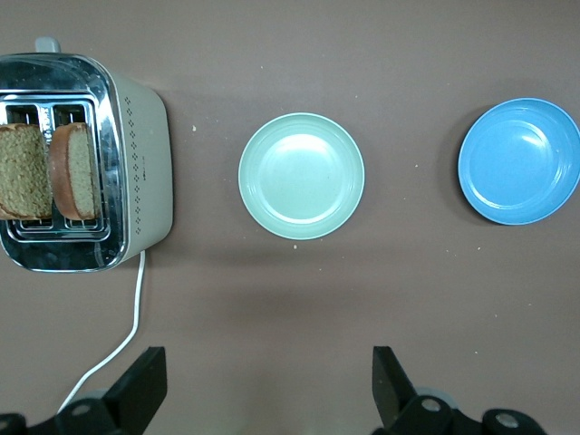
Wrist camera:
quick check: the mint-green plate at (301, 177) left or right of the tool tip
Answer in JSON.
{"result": "right"}

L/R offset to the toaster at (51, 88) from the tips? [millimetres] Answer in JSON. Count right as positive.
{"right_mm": -253}

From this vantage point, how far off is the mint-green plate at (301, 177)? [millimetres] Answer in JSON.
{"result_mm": 569}

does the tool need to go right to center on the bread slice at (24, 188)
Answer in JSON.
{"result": false}

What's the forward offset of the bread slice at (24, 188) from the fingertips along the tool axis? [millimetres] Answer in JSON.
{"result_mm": 231}

